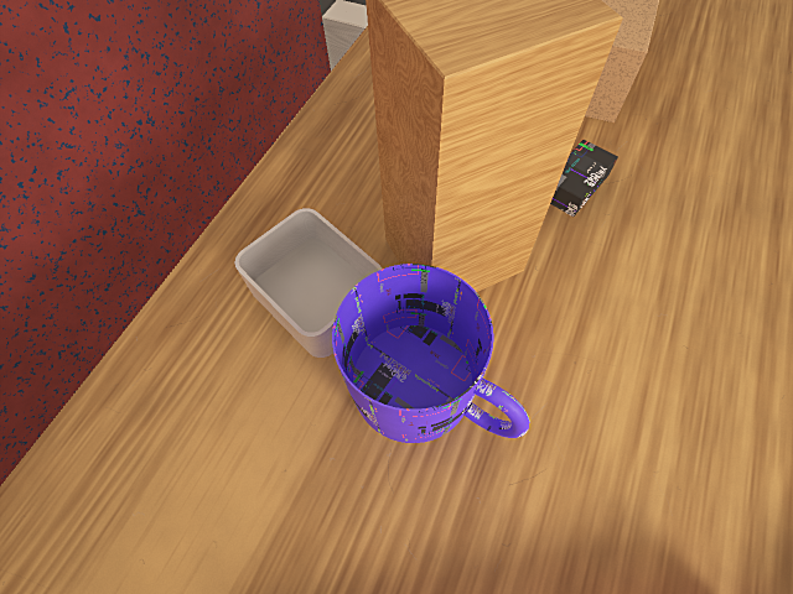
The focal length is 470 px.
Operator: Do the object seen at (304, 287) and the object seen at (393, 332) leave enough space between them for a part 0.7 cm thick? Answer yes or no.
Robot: yes
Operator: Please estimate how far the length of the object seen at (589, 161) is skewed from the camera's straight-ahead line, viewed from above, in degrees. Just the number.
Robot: 44
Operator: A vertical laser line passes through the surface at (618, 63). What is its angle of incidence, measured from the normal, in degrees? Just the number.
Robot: 90
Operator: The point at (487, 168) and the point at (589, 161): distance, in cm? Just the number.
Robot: 20.3
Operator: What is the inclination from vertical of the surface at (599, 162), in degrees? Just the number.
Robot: 90
